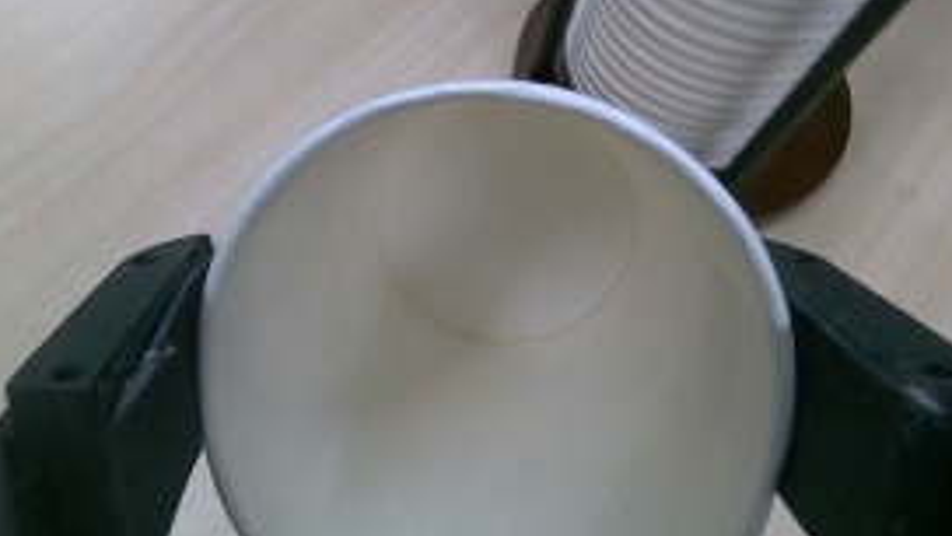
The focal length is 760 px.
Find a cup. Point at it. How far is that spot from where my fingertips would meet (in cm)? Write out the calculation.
Where the fingertips would meet: pixel (457, 285), depth: about 11.4 cm
Cup: pixel (498, 348), depth: about 13.5 cm
Ahead = object depth - fingertip depth = 13.5 - 11.4 = 2.1 cm
Right of the fingertips: about 0.9 cm
Down from the fingertips: about 1.3 cm
Total distance = sqrt(ahead^2 + right^2 + down^2) = sqrt(2.1^2 + 0.9^2 + 1.3^2) = 2.6 cm
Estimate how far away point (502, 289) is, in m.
0.13
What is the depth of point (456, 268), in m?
0.13
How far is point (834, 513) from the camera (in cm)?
7.4
